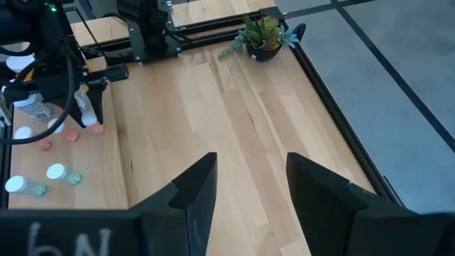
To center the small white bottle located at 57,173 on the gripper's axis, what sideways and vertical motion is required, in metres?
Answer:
0.287 m left / 0.146 m down.
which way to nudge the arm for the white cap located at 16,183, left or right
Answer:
Left.
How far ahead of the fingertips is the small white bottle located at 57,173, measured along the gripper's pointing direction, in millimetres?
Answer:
223 mm.
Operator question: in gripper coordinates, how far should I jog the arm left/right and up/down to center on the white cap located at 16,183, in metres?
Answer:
0.344 m left / 0.155 m down.
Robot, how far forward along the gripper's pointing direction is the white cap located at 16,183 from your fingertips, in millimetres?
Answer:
207 mm.
